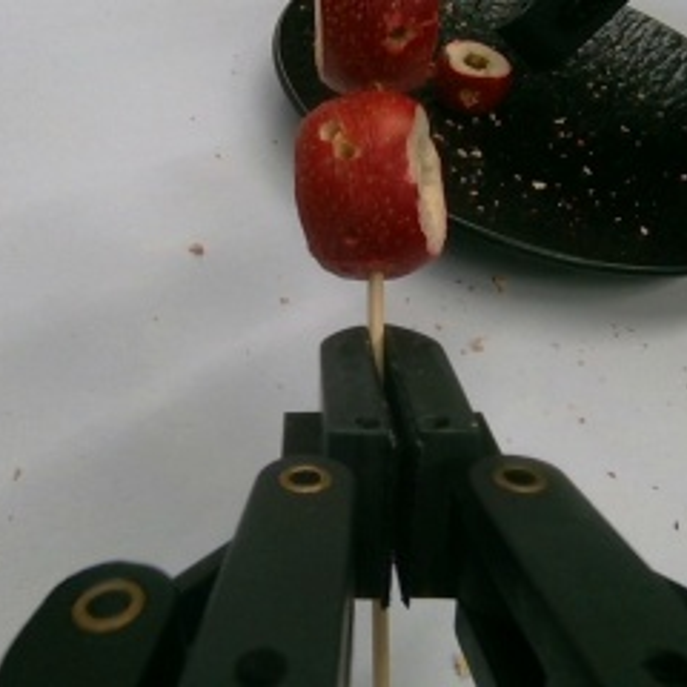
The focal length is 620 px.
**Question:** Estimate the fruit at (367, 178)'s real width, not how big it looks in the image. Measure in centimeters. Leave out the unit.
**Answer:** 2.1

